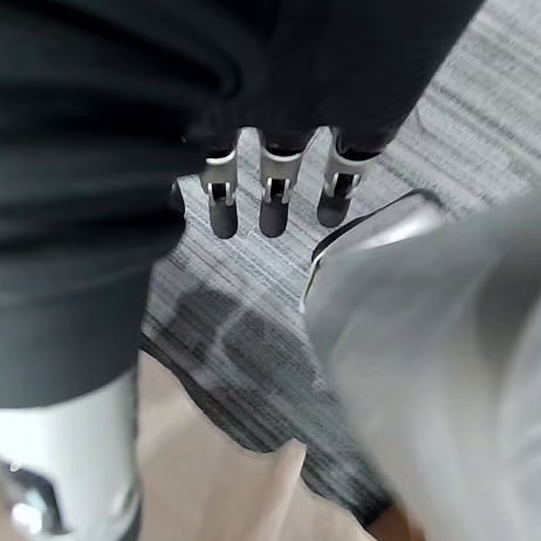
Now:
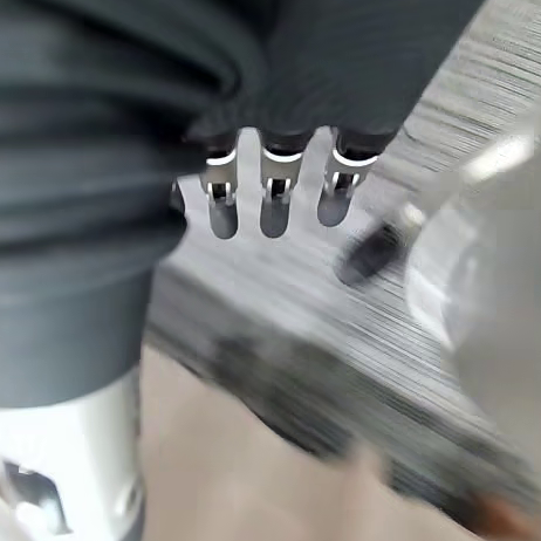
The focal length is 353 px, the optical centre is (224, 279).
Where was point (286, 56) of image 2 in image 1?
on the gripper
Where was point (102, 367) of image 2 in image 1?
on the gripper
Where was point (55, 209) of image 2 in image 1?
on the gripper
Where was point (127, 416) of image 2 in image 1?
on the gripper
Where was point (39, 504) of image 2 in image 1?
on the gripper
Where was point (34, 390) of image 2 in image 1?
on the gripper
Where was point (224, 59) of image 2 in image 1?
on the gripper
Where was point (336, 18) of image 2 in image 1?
on the gripper
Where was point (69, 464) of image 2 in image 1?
on the gripper
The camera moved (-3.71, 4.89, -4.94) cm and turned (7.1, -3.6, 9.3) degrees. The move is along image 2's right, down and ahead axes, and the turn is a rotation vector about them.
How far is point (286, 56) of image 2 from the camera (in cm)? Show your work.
Same point in image 1: it moves with the camera, so can't triangulate
Estimated depth ≈ 6.2 cm
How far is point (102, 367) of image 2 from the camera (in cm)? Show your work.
Same point in image 1: it moves with the camera, so can't triangulate
Estimated depth ≈ 6.7 cm
